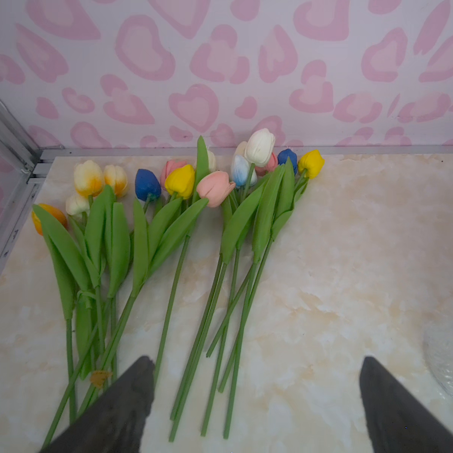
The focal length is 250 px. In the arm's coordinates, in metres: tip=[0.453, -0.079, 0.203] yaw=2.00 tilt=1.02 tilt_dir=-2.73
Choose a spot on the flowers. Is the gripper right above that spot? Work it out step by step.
Flowers: pixel (183, 235)
Spot straight below the gripper: (246, 386)
Offset right in the picture ≈ -0.077 m
Offset up in the picture ≈ 0.146 m
Picture right, in the arm's axes = (cos(yaw), sin(yaw)) = (cos(2.00), sin(2.00)) = (-0.416, 0.909)
Picture up, in the arm's axes = (-sin(yaw), cos(yaw)) = (-0.909, -0.416)
Move = offset right × picture right + offset up × picture up = -0.077 × (-0.416, 0.909) + 0.146 × (-0.909, -0.416) = (-0.101, -0.131) m
Goal = tip + move = (0.453, -0.079) + (-0.101, -0.131) = (0.352, -0.210) m
Length of the move = √((-0.101)² + (-0.131)²) = 0.165 m
Lined up (within 0.02 m)? 0.165 ≥ 0.02, so no
